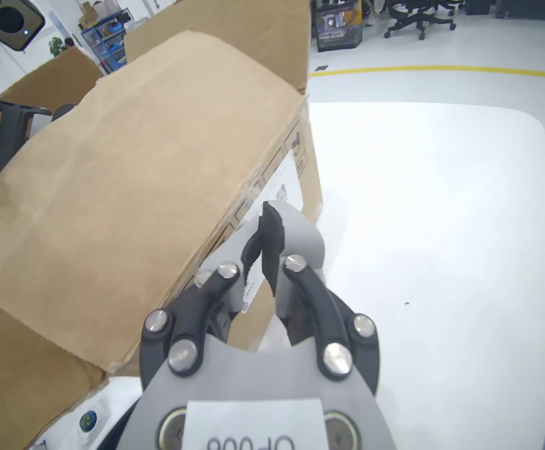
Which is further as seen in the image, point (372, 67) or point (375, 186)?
point (372, 67)

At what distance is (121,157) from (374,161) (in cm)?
33.3

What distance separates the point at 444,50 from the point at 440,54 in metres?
0.085

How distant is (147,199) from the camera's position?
0.121m

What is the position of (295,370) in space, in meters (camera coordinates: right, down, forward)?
(0.008, 0.041, 0.054)

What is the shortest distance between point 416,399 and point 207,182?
23.8cm

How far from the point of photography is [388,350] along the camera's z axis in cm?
18.0

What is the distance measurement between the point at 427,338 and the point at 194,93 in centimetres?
28.4

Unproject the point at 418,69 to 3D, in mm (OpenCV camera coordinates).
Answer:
(1286, -1252, 1564)

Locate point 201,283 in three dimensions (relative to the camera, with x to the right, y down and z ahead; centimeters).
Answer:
(-2.6, 2.6, 8.3)

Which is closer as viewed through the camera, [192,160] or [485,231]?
[192,160]

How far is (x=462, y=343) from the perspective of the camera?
16.4 cm

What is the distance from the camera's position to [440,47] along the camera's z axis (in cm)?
167.7

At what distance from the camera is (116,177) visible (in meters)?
0.119

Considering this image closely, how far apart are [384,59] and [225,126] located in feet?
8.251

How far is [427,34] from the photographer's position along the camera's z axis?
74.34 inches

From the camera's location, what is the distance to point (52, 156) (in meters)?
0.115

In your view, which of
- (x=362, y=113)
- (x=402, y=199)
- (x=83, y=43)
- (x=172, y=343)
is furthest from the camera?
(x=83, y=43)

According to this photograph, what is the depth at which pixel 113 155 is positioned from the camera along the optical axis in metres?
0.122

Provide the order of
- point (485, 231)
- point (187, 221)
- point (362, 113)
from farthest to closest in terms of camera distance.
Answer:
point (362, 113)
point (485, 231)
point (187, 221)

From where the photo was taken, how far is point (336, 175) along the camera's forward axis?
0.329m

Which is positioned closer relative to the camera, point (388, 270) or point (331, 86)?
point (388, 270)

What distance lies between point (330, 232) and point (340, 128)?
239 millimetres
